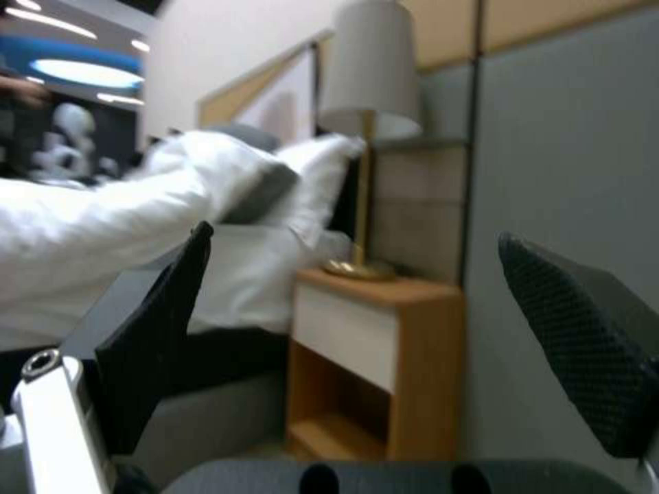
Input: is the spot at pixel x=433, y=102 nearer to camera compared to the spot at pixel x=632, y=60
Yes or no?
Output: No
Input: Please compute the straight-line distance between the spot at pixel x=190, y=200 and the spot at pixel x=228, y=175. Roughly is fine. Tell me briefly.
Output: It's about 13 cm.
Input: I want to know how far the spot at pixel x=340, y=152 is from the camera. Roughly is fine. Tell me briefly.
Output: Looks like 116 cm.
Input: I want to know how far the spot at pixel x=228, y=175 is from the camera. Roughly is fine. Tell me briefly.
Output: Looks like 90 cm.
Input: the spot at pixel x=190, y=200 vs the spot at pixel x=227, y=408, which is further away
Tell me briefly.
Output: Probably the spot at pixel x=227, y=408.
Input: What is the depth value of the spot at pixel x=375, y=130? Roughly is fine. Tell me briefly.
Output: About 107 cm from the camera.
